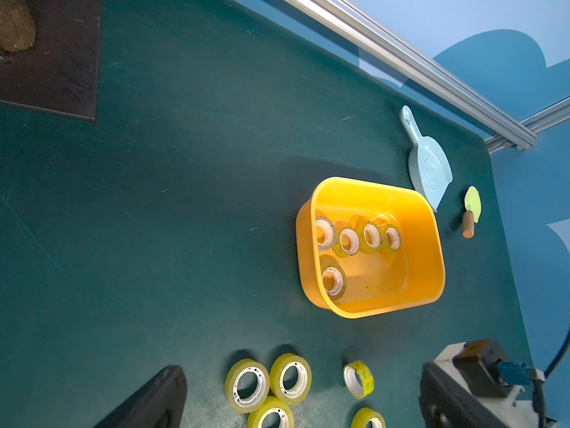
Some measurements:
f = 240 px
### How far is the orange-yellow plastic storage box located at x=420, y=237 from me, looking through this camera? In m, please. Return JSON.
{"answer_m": 0.383}

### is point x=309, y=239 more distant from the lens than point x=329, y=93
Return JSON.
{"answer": false}

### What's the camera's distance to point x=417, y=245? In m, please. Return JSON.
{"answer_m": 0.387}

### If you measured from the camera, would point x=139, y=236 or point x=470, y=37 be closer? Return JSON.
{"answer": "point x=139, y=236"}

